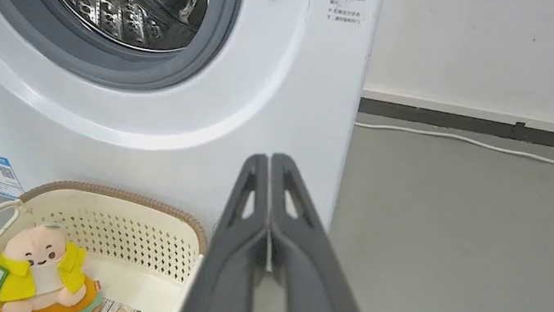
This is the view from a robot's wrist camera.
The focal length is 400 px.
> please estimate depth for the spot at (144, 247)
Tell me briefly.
Estimated at 24.6 inches.
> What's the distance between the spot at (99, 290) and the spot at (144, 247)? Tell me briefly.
Estimated: 3.5 inches.
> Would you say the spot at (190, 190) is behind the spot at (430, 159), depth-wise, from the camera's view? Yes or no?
No.
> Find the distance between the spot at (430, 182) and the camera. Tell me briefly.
About 33.9 inches from the camera.
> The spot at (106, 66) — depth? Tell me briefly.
That's 19.3 inches.
